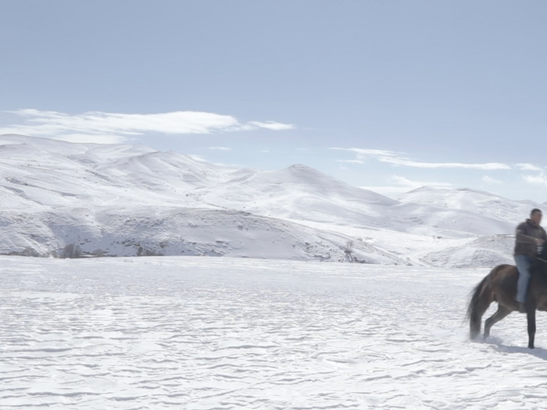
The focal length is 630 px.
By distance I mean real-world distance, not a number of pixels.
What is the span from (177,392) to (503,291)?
595 centimetres

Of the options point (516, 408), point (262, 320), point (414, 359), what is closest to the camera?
point (516, 408)

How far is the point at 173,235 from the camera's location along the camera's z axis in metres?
78.8

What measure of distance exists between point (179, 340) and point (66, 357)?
1.98 meters

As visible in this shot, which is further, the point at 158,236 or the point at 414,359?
the point at 158,236

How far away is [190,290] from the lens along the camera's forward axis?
2085cm

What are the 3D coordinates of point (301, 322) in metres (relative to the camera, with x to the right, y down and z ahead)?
(0.60, 2.45, 12.98)

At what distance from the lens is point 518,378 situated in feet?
24.5

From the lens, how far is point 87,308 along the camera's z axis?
48.7ft

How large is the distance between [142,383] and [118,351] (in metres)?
2.08

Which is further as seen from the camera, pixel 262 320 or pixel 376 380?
pixel 262 320

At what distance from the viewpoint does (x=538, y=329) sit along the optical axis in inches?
487

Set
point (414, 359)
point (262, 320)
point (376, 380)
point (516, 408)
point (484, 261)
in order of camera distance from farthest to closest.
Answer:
point (484, 261)
point (262, 320)
point (414, 359)
point (376, 380)
point (516, 408)

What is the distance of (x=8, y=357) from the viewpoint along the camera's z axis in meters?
9.00

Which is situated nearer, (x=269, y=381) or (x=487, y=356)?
(x=269, y=381)

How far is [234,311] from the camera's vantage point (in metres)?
14.9

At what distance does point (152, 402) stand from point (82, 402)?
683 mm

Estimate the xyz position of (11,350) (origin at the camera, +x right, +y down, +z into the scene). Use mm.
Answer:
(-3606, 2073, 9509)

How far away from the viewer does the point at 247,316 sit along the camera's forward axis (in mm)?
13813

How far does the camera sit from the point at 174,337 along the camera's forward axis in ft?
35.4

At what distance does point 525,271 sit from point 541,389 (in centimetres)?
332

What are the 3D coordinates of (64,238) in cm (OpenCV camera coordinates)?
(-2490, 427, 8233)

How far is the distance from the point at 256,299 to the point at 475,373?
10.7 m
